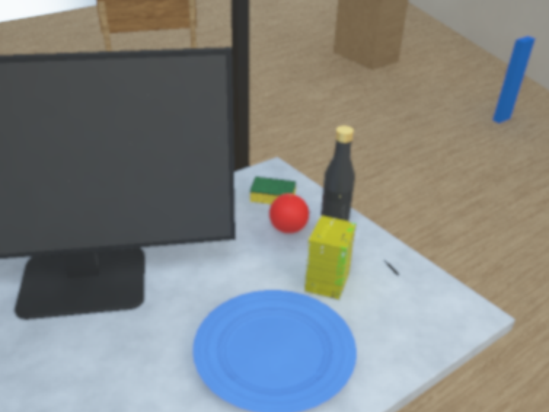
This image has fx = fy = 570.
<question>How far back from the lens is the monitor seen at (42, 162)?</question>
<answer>approx. 0.889 m</answer>
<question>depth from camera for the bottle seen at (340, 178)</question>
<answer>approx. 1.083 m</answer>
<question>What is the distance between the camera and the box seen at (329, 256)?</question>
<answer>approx. 0.971 m</answer>
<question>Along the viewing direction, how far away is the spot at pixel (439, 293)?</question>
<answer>approx. 1.040 m</answer>
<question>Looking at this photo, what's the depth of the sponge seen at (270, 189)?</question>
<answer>approx. 1.253 m</answer>
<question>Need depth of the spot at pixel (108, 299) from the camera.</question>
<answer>approx. 0.991 m</answer>
